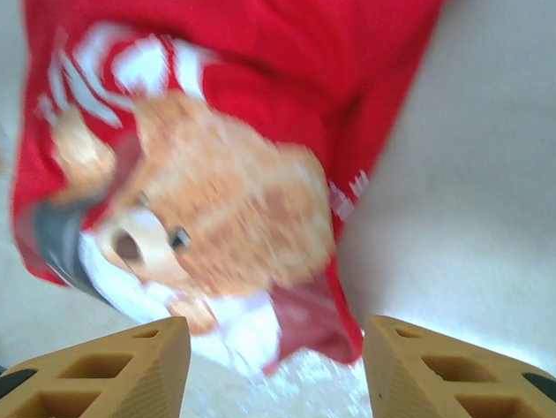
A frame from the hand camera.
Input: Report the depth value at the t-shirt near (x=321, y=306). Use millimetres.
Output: around 137 mm
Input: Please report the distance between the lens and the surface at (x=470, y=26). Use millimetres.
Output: around 139 mm
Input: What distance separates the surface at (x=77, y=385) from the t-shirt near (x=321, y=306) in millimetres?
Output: around 93 mm
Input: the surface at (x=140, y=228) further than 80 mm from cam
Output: yes
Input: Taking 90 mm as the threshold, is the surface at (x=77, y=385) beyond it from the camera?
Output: no
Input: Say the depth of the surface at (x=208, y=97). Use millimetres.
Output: around 145 mm
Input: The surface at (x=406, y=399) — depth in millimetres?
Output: around 67 mm
